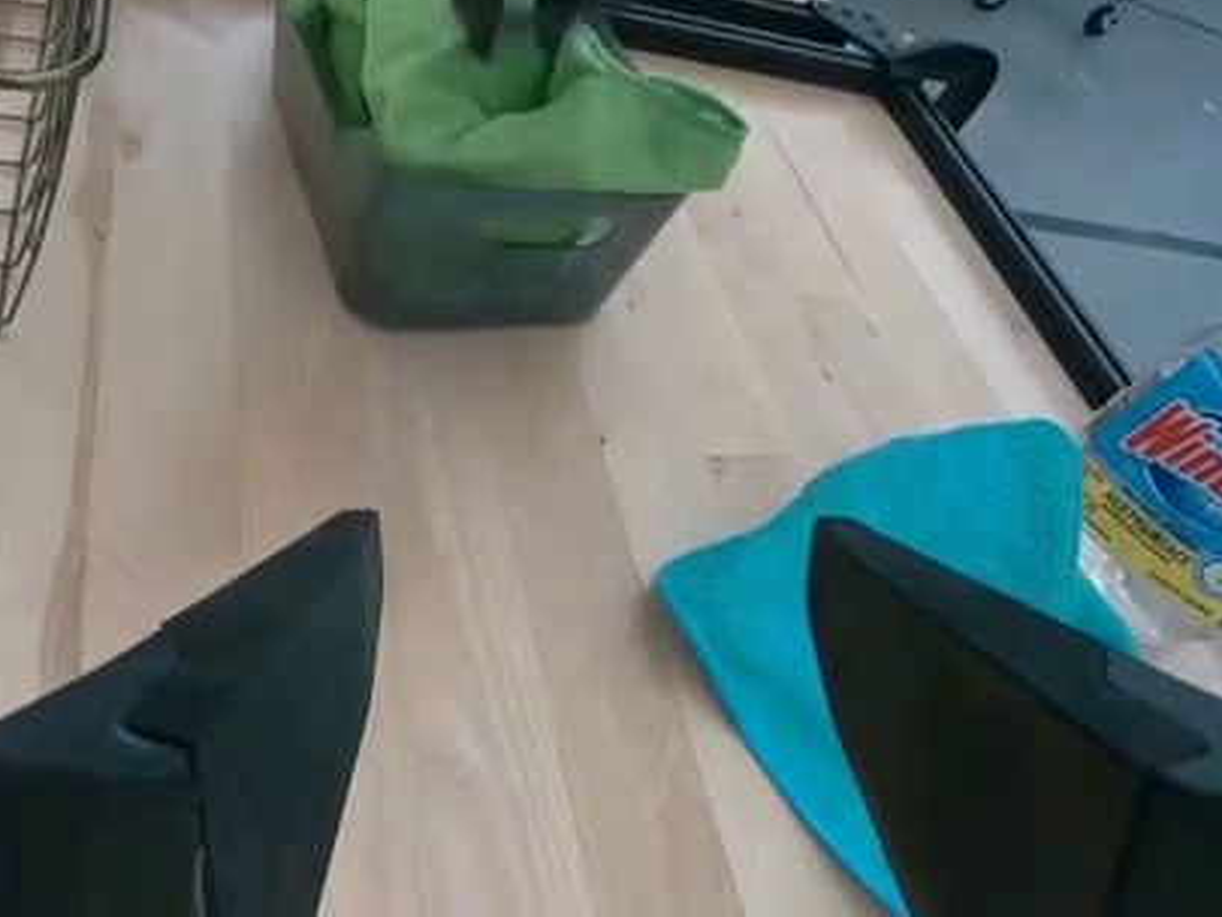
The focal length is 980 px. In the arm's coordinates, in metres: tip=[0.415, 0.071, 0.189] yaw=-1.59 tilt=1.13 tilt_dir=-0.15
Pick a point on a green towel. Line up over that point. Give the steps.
Green towel: pixel (535, 119)
Spot straight below the gripper: below the image
Offset right in the image ≈ 0.018 m
Offset up in the image ≈ 0.215 m
Image right, in the arm's axes = (cos(yaw), sin(yaw)) = (cos(-1.59), sin(-1.59)) = (-0.019, -1.000)
Image up, in the arm's axes = (-sin(yaw), cos(yaw)) = (1.000, -0.019)
Move = offset right × image right + offset up × image up = 0.018 × (-0.019, -1.000) + 0.215 × (1.000, -0.019) = (0.215, -0.022) m
New position = tip + move = (0.415, 0.071) + (0.215, -0.022) = (0.630, 0.049) m
Distance to move = √(0.215² + (-0.022)²) = 0.216 m
Already lined up (within 0.02 m)? 0.216 ≥ 0.02, so no
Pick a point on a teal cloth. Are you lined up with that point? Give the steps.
Teal cloth: pixel (970, 493)
Spot straight below the gripper: below the image
Offset right in the image ≈ 0.189 m
Offset up in the image ≈ 0.141 m
Image right, in the arm's axes = (cos(yaw), sin(yaw)) = (cos(-1.59), sin(-1.59)) = (-0.019, -1.000)
Image up, in the arm's axes = (-sin(yaw), cos(yaw)) = (1.000, -0.019)
Move = offset right × image right + offset up × image up = 0.189 × (-0.019, -1.000) + 0.141 × (1.000, -0.019) = (0.137, -0.192) m
New position = tip + move = (0.415, 0.071) + (0.137, -0.192) = (0.552, -0.121) m
Distance to move = √(0.137² + (-0.192)²) = 0.236 m
Lined up (within 0.02 m)? 0.236 ≥ 0.02, so no
